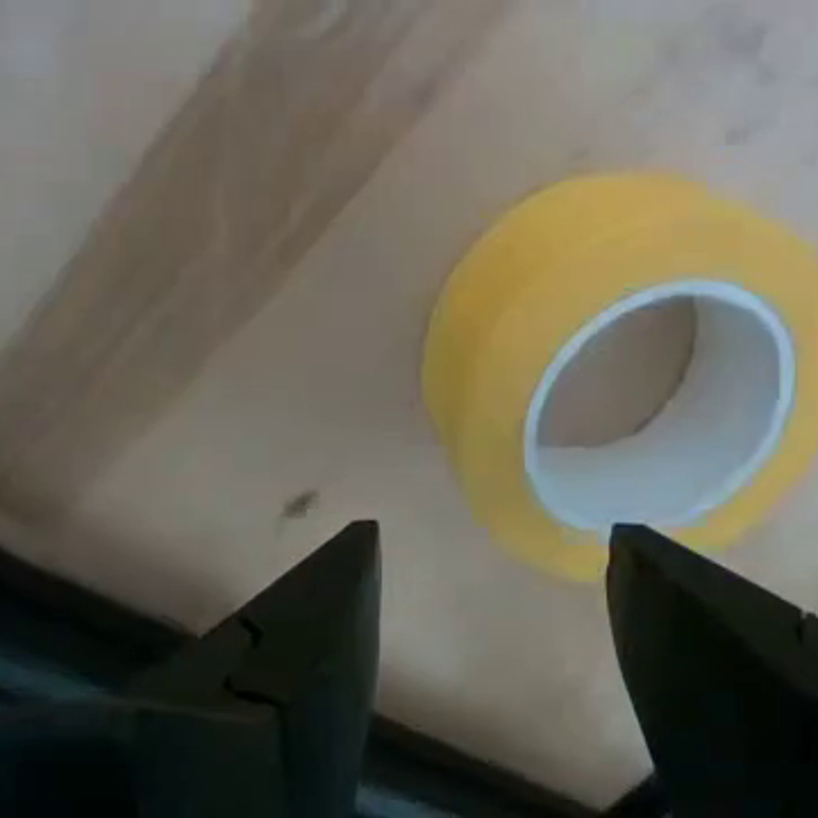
Align with the yellow tape: left or right? Answer: right
